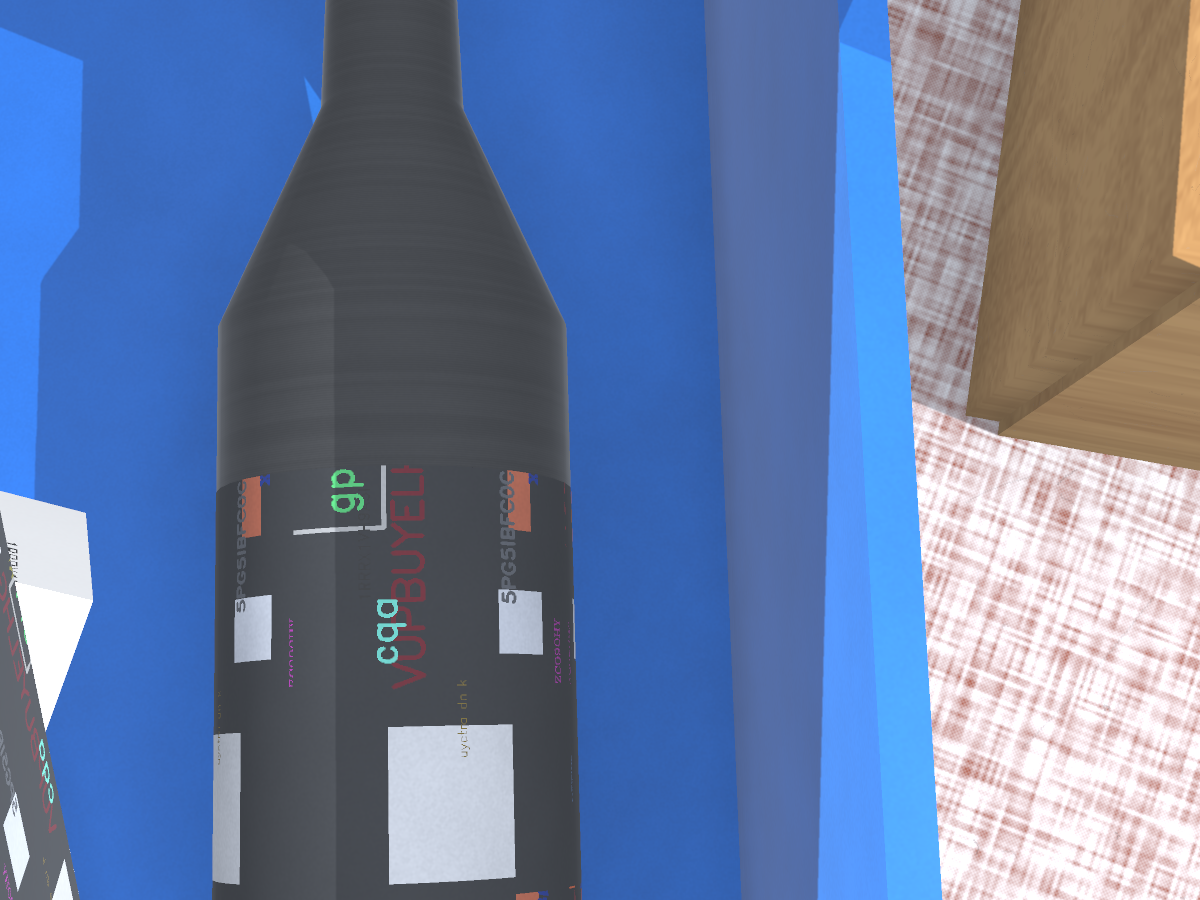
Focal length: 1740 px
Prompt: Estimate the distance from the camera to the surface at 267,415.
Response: About 34.9 cm

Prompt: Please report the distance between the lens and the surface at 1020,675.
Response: About 41.8 cm

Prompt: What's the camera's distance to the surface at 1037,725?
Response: About 41.7 cm

